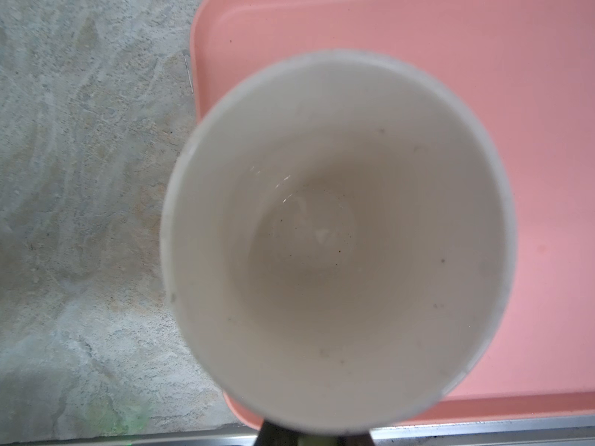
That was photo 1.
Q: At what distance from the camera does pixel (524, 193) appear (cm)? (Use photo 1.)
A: 16.6 cm
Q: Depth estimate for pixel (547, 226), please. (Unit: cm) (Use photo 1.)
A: 16.6 cm
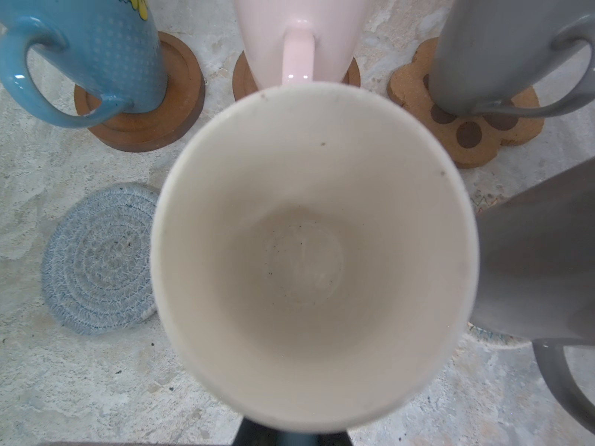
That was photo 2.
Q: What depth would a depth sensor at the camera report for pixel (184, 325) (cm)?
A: 6.4 cm
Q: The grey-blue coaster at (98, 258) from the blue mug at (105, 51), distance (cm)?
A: 13.1 cm
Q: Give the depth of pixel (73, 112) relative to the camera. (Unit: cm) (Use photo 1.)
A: 18.0 cm
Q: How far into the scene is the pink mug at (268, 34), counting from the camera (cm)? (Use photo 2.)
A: 13.3 cm
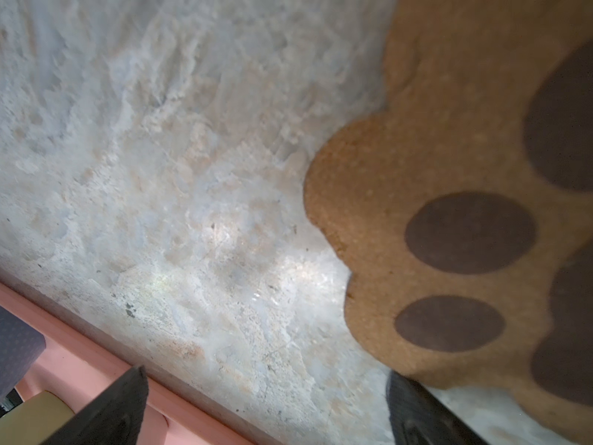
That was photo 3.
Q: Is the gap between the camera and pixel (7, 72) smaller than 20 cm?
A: yep
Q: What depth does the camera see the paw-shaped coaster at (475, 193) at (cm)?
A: 6.3 cm
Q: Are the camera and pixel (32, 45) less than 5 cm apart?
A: nope
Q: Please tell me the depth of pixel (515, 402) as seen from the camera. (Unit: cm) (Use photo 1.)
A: 16.8 cm
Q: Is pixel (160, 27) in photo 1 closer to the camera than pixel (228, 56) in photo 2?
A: yep
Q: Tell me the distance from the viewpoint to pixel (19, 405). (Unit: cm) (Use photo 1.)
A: 19.0 cm
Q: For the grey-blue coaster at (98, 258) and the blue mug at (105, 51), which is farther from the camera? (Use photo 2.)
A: the grey-blue coaster
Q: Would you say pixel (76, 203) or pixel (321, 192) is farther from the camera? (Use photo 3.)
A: pixel (76, 203)
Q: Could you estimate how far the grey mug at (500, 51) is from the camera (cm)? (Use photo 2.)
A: 16.0 cm
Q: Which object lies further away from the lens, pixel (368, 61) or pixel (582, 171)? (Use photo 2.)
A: pixel (368, 61)
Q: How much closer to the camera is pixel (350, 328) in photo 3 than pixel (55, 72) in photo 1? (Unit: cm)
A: 9.4 cm
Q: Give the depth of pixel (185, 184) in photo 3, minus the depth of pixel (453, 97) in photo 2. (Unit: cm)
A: -11.9 cm
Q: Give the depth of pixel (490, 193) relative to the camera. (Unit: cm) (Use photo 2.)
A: 20.3 cm
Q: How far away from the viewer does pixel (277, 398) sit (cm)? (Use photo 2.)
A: 6.2 cm
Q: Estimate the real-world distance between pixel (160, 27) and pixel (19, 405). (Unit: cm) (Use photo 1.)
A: 27.7 cm
